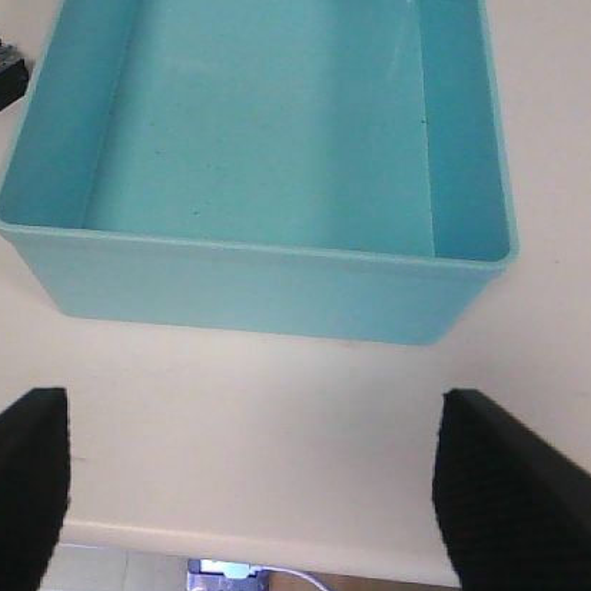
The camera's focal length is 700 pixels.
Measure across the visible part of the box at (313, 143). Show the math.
True size ~ 23.8 cm
Edge pixels: (15, 143), (500, 143)
Size in pixels = 500 - 15 = 485 px
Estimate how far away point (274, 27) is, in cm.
52.4
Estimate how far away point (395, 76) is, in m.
0.503
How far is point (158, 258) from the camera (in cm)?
32.9
